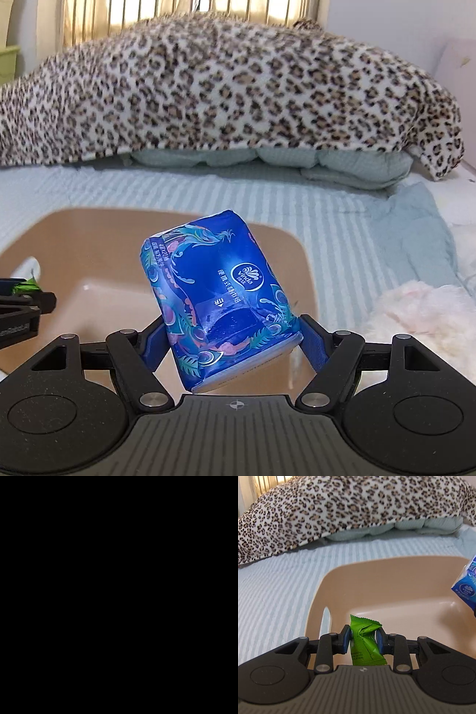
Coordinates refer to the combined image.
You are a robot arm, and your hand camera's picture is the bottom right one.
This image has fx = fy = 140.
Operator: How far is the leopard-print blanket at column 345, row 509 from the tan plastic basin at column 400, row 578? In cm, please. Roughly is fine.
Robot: 35 centimeters
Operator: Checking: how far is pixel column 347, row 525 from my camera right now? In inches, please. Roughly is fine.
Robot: 19 inches
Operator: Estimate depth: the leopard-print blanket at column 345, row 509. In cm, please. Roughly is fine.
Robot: 42 centimeters
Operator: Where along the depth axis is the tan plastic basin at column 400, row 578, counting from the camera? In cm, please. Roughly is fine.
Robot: 25 centimeters
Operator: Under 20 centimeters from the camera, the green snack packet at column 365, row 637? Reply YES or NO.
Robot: YES
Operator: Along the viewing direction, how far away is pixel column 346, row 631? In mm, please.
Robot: 121 millimeters
